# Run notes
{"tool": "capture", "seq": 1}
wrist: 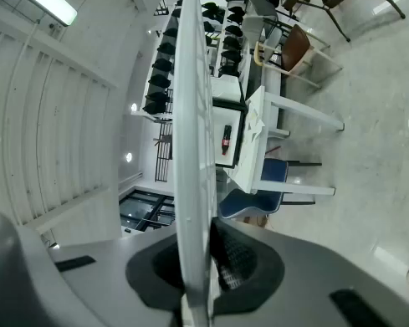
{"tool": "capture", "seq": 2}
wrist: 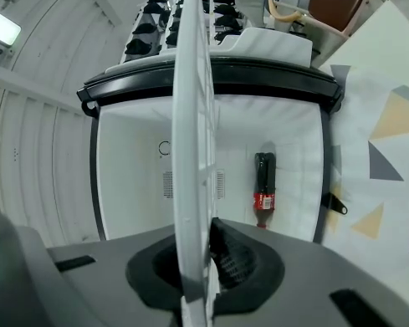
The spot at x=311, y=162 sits 0.20 meters from the camera.
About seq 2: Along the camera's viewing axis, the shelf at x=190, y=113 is 0.06 meters out.
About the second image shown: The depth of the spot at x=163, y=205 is 0.40 meters.
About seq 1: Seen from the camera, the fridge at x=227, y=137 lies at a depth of 0.96 meters.
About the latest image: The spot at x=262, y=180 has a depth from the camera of 0.33 meters.
